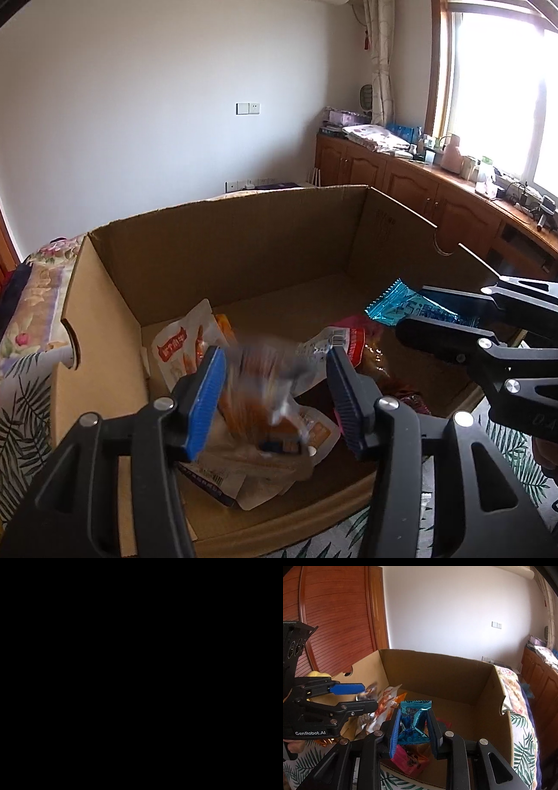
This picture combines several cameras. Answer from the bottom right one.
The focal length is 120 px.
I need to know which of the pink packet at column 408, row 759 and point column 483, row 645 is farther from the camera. Point column 483, row 645.
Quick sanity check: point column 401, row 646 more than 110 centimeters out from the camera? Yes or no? Yes.
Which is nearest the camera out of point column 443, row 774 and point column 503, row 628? Point column 443, row 774.
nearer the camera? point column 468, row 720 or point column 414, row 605 Point column 468, row 720.
